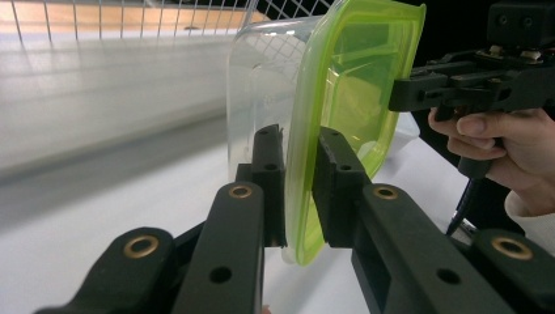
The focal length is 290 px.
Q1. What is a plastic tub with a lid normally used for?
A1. It is normally used for storing food or other small items.

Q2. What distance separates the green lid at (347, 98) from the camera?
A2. 19.2 cm.

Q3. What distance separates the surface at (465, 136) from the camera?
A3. 24.1 cm.

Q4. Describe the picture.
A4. A black gripper is closed around the rim of a clear plastic container with a bright green lid above a white surface, while a hand holds another black device on the right.

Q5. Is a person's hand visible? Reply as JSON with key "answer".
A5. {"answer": "yes"}

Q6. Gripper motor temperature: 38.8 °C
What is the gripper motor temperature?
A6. 38.8 °C

